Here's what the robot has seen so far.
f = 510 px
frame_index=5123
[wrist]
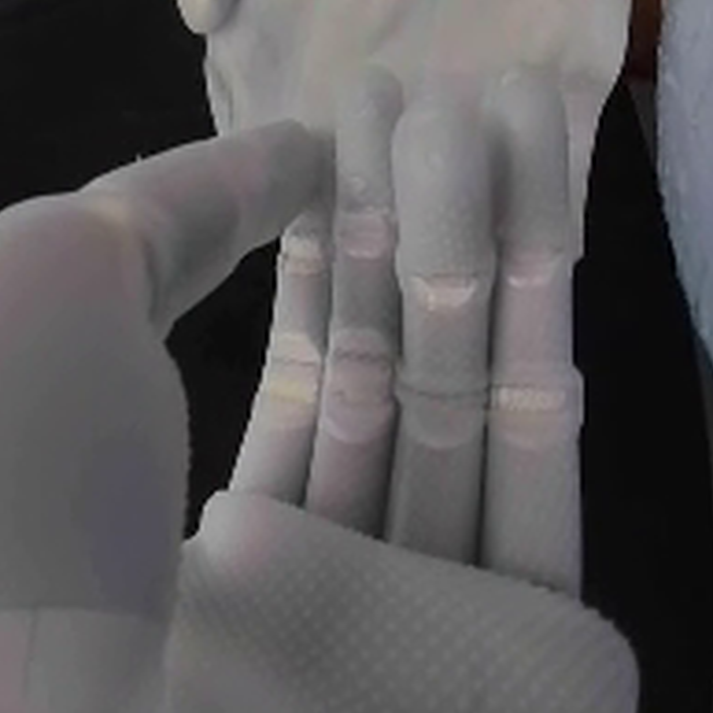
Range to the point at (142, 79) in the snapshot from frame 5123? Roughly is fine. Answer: The camera is separated from the point at (142, 79) in the snapshot from frame 5123 by 746 mm.
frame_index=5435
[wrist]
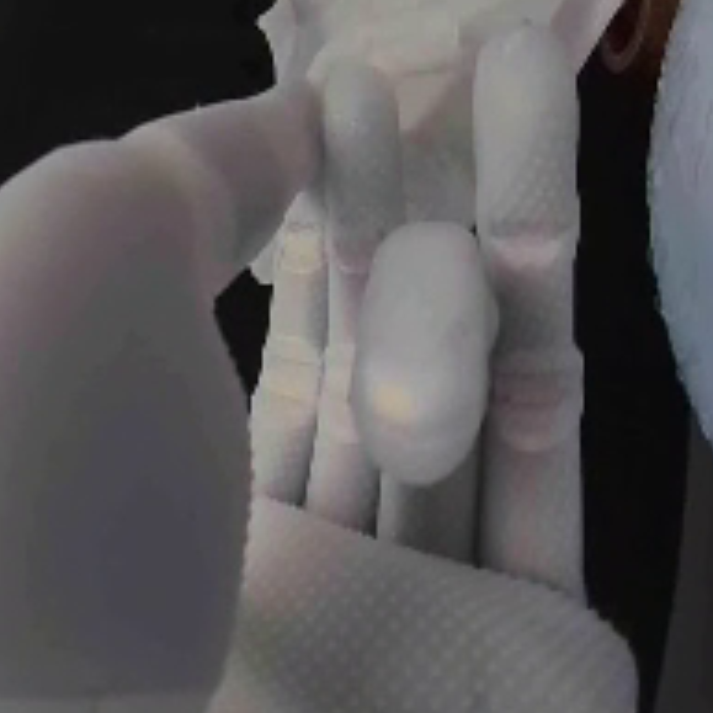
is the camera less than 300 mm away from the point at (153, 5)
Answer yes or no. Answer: no
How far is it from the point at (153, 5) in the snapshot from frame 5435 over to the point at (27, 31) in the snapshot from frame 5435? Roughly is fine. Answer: The vector from the point at (153, 5) in the snapshot from frame 5435 to the point at (27, 31) in the snapshot from frame 5435 has a length of 295 mm.
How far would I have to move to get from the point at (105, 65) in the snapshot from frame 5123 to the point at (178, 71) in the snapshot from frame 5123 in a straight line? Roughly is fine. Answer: The distance from the point at (105, 65) in the snapshot from frame 5123 to the point at (178, 71) in the snapshot from frame 5123 is 164 mm.
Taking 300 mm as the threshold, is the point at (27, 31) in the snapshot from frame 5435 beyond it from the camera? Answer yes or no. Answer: yes
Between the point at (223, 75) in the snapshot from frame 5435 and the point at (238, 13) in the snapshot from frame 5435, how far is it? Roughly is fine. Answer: The segment joining the point at (238, 13) in the snapshot from frame 5435 and the point at (223, 75) in the snapshot from frame 5435 has a length of 105 mm.
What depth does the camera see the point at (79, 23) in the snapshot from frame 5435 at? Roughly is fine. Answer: The point at (79, 23) in the snapshot from frame 5435 lies at roughly 747 mm from the camera.
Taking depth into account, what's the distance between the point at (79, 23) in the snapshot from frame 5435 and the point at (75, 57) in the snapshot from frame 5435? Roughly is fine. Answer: The point at (79, 23) in the snapshot from frame 5435 and the point at (75, 57) in the snapshot from frame 5435 sit about 69 mm from each other.
